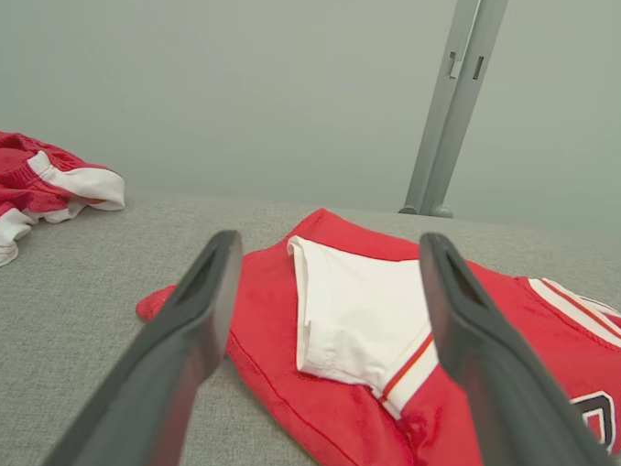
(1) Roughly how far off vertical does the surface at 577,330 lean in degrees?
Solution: 80
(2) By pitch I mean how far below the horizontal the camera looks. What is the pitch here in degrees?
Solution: 30
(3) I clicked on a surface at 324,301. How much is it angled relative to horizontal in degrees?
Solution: 14
